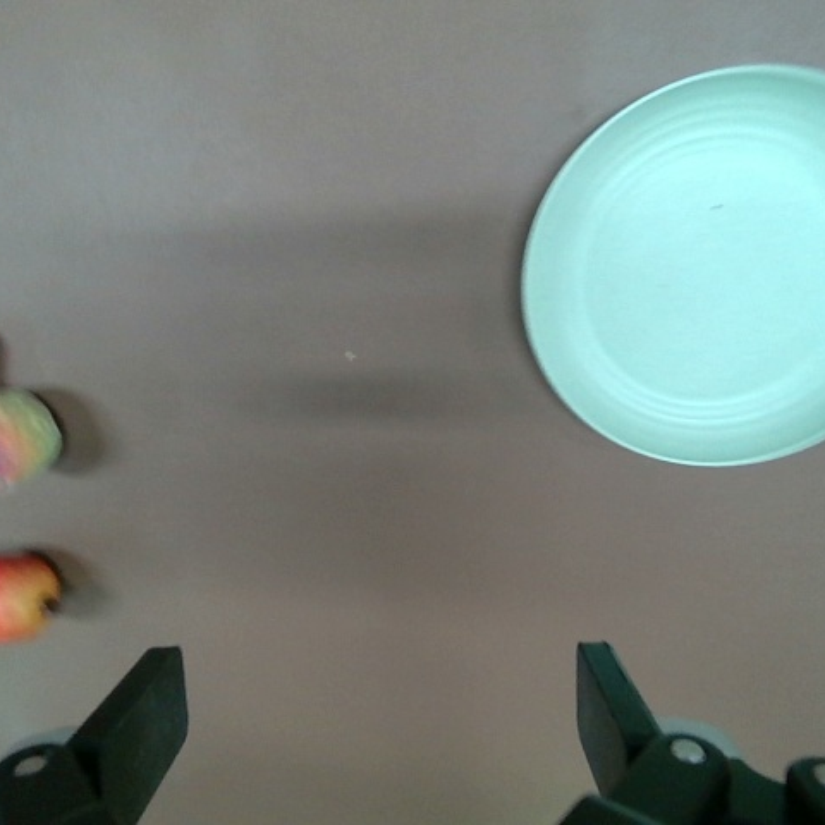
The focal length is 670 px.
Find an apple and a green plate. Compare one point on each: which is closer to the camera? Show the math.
Apple: pixel (6, 597), depth ≈ 53.9 cm
Green plate: pixel (739, 258), depth ≈ 38.7 cm
Comparison: 38.7 < 53.9
Closer to the camera: green plate
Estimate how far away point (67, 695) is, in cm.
65.4
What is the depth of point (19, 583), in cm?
55.3
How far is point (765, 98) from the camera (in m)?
0.352
